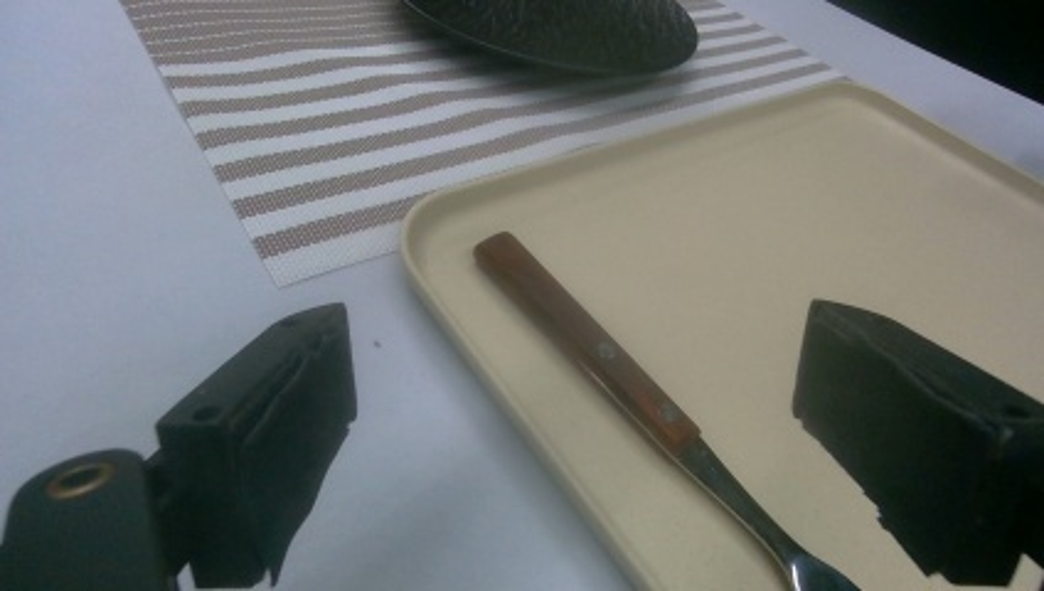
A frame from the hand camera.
How far does the striped placemat lie from the point of view of this shot? Don't use digits.

twenty-five centimetres

Actual length of the dark wooden handle, please. Don't use digits.

ten centimetres

I'd like to know the distance between the striped placemat at (350,114) and the dark wooden handle at (505,259). Don't use digits.

twelve centimetres

